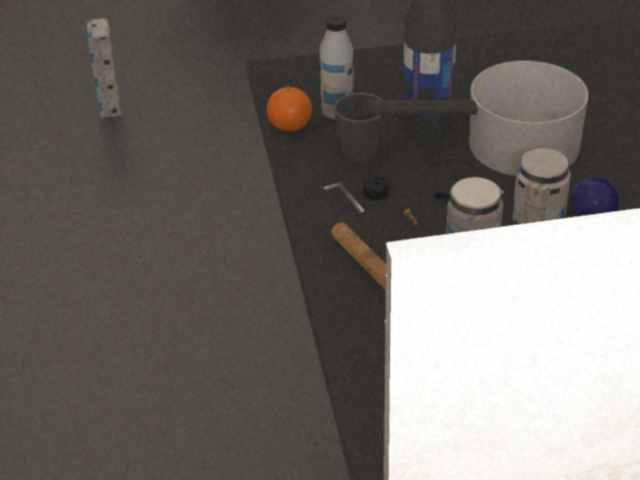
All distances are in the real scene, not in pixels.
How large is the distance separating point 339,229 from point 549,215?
0.939 ft

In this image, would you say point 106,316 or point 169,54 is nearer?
point 106,316

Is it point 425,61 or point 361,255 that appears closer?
point 361,255

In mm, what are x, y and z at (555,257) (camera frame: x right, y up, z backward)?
(178, -13, -941)

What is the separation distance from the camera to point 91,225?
2806 mm

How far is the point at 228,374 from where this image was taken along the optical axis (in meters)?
2.432

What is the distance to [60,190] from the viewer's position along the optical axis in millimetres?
2911

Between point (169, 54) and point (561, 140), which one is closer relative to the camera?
point (561, 140)

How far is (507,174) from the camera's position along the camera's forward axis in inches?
72.14

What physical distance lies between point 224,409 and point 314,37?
4.559 ft

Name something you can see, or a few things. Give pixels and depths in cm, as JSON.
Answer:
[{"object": "jar", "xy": [541, 187], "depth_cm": 166.8}, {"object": "gear", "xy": [376, 188], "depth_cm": 178.4}]

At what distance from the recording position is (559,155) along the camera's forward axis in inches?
66.61

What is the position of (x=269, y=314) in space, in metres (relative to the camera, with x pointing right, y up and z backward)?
(-0.104, -0.153, -2.562)

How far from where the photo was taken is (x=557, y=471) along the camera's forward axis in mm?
1104

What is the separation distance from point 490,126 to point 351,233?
0.277 metres

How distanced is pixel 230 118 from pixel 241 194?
12.57 inches

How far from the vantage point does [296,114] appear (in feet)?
6.212

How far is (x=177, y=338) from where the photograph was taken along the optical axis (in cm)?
251.4
